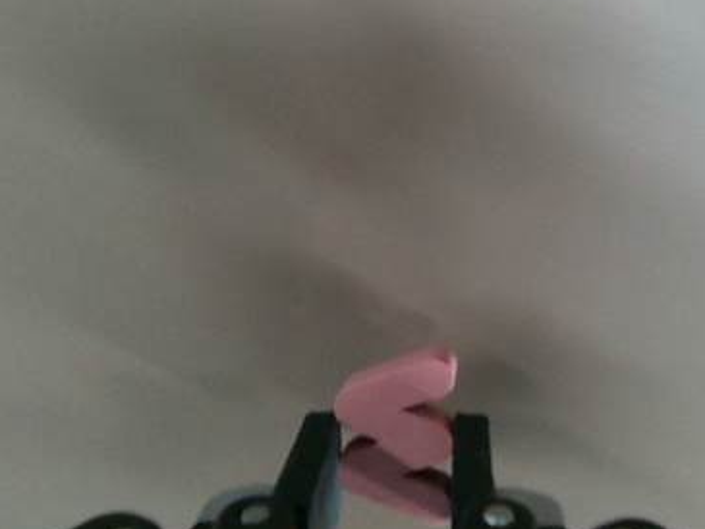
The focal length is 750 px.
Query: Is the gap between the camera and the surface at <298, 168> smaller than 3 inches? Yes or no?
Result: No.
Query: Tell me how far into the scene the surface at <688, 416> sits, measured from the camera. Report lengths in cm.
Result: 17.4
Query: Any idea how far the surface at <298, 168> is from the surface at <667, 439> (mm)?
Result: 109
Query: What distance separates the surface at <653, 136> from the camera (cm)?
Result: 15.4
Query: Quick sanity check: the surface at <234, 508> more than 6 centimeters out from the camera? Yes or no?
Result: Yes.
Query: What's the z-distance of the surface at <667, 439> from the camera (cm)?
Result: 17.7
